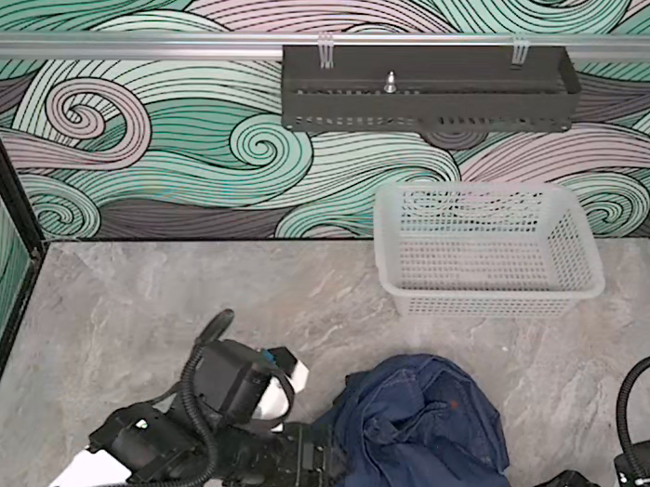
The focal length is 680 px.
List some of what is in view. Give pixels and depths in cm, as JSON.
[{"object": "white perforated plastic basket", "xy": [444, 248], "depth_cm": 123.9}]
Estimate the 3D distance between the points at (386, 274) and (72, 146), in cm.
57.1
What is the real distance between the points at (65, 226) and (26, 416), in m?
0.412
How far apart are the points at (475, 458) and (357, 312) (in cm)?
34.1
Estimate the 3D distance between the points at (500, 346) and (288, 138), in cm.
49.3
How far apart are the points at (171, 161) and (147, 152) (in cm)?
4.2
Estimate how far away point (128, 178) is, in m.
1.180
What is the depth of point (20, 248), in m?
1.253
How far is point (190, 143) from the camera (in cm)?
113.5
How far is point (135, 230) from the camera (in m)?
1.279
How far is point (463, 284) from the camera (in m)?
1.179
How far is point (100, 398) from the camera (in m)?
1.037
